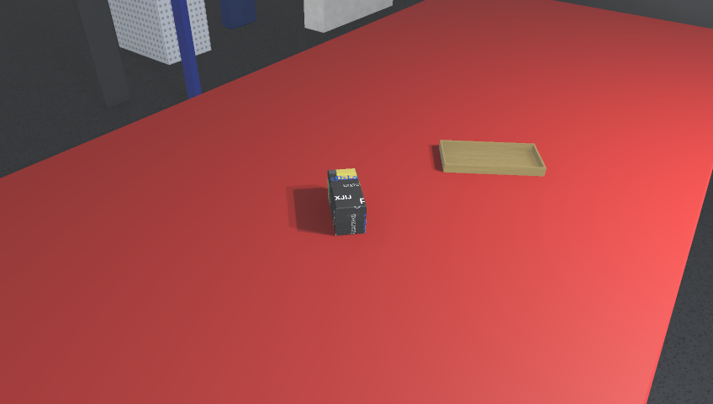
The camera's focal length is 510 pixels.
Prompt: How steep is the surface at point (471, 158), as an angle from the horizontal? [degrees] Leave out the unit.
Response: 0

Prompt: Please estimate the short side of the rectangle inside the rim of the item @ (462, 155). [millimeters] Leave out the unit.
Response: 49

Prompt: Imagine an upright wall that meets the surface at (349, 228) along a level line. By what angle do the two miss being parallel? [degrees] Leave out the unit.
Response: 0

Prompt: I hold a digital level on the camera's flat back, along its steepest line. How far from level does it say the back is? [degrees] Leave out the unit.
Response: 54

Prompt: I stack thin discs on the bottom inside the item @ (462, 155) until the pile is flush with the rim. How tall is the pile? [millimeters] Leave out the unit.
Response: 8

